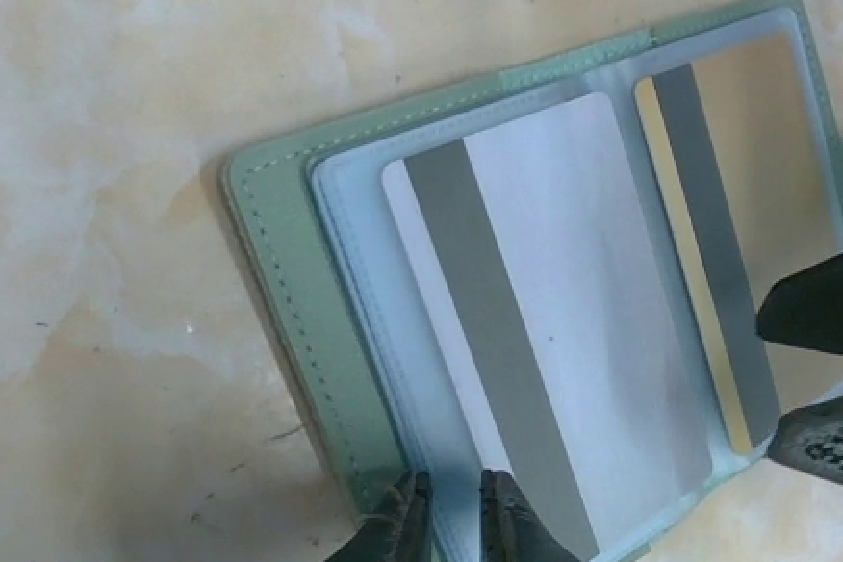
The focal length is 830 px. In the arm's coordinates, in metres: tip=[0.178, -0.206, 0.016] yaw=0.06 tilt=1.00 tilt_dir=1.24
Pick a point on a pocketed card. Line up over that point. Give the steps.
Pocketed card: pixel (537, 266)
Spot straight below the gripper: (439, 488)
Gap right in the image ≈ 0.021 m
Gap up in the image ≈ 0.043 m
Image right, in the arm's axes = (cos(yaw), sin(yaw)) = (cos(0.06), sin(0.06)) = (0.998, 0.060)
Image up, in the arm's axes = (-sin(yaw), cos(yaw)) = (-0.060, 0.998)
Move = gap right · image right + gap up · image up = 0.021 · (0.998, 0.060) + 0.043 · (-0.060, 0.998) = (0.018, 0.044) m
Goal = tip + move = (0.178, -0.206) + (0.018, 0.044) = (0.196, -0.162) m
Distance to move = √(0.018² + 0.044²) = 0.048 m
Already lined up (within 0.02 m)? 0.048 ≥ 0.02, so no
